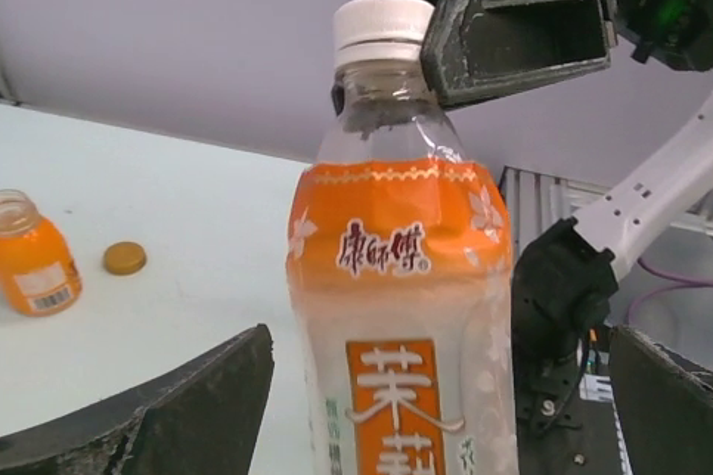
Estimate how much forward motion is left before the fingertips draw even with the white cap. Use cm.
6.7 cm
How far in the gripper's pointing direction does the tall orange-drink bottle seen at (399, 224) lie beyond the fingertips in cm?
1.7 cm
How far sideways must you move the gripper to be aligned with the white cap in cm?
left 1.4 cm
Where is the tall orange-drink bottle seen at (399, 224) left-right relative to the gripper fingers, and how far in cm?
left 0.9 cm
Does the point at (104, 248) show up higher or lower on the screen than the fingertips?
higher
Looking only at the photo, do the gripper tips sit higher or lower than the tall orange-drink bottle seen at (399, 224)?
lower
